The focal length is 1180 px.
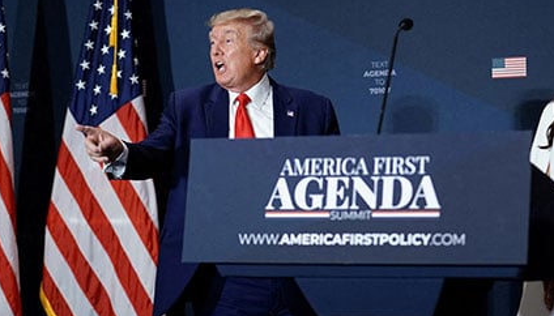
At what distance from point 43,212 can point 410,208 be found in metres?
3.96

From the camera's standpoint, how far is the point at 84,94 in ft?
17.2

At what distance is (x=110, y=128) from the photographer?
16.9ft

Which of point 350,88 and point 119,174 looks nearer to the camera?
point 119,174

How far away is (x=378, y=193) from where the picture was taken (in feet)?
6.33

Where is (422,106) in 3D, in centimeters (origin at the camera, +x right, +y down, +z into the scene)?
(62, -22, 504)

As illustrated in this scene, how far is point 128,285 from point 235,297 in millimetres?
1775

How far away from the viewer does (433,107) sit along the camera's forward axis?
16.5ft

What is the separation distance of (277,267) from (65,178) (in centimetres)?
341

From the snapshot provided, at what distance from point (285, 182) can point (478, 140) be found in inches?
13.2

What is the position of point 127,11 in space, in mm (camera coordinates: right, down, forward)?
(-652, -642, 5223)

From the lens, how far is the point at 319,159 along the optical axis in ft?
6.47

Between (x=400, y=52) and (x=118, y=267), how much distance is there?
152cm

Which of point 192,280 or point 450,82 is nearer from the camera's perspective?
point 192,280

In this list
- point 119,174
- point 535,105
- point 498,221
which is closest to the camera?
point 498,221

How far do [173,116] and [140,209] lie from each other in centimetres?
152

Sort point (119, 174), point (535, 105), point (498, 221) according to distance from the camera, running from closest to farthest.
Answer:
point (498, 221) → point (119, 174) → point (535, 105)

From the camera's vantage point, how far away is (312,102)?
3.66m

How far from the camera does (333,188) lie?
76.8 inches

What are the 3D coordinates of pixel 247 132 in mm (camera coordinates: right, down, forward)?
(-89, -77, 3604)

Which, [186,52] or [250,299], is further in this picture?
[186,52]

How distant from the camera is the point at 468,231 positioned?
1842 millimetres

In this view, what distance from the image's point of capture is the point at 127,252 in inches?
201
